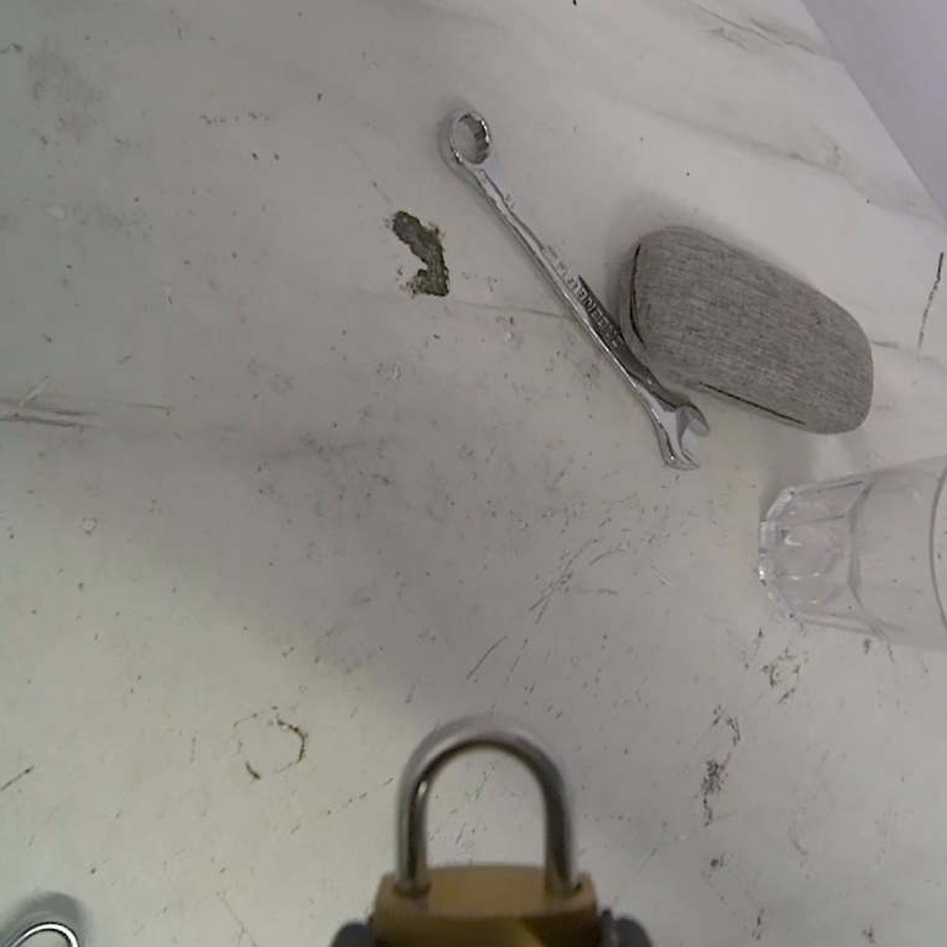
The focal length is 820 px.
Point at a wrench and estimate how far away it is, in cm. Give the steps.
Location: (469, 149)
Edge pixels: (450, 116), (689, 446)
Apparent span = √((689 − 450)² + (446 − 116)²) = 407 px
Actual span ≈ 16.7 cm
Distance = focal length × actual span ÷ apparent span = 820 × 16.7 ÷ 407 = 33.6 cm
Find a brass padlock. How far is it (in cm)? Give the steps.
Location: (485, 932)
Edge pixels: (374, 931), (599, 929)
Apparent span = √((599 − 374)² + (931 − 929)²) = 225 px
Actual span ≈ 2.2 cm
Distance = focal length × actual span ÷ apparent span = 820 × 2.2 ÷ 225 = 8.0 cm
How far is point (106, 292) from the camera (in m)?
0.24
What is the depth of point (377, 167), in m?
0.30
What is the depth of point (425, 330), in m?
0.30
